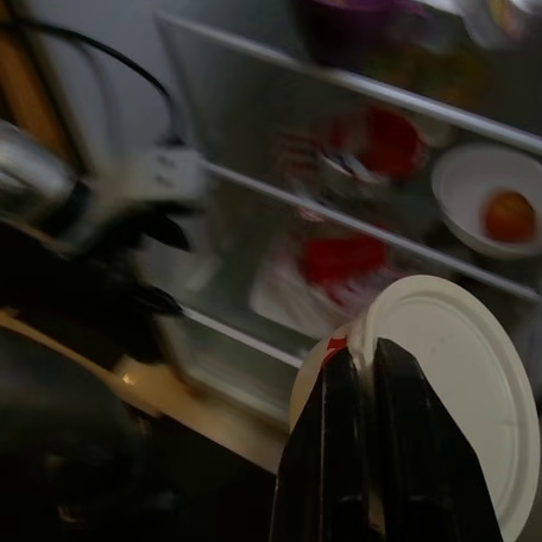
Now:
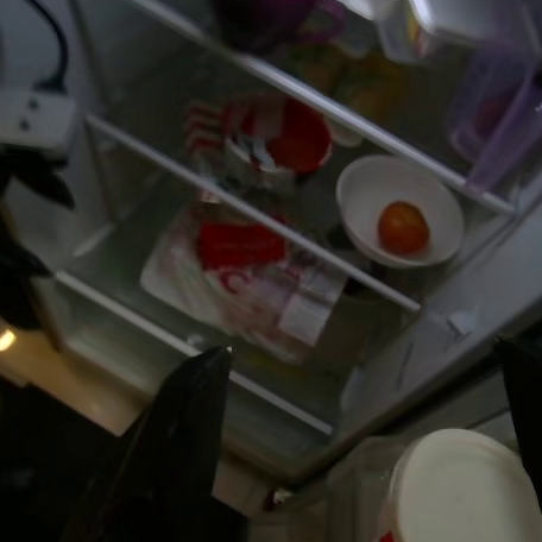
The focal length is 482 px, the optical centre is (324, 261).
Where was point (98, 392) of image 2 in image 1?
[220, 416]
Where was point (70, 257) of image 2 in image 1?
[187, 291]
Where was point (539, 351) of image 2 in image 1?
on the gripper
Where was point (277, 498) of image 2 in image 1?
hidden
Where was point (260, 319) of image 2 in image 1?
hidden
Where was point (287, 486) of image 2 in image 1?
hidden
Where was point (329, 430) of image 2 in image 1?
hidden
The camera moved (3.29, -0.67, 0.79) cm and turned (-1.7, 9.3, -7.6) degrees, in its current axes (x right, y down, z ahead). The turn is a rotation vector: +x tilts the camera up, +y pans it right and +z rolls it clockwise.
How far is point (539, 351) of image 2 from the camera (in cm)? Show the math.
In image 1: it moves with the camera, so can't triangulate
Depth ≈ 9.6 cm
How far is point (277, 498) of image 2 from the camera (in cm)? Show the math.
In image 1: hidden, so can't triangulate
Depth ≈ 84.2 cm
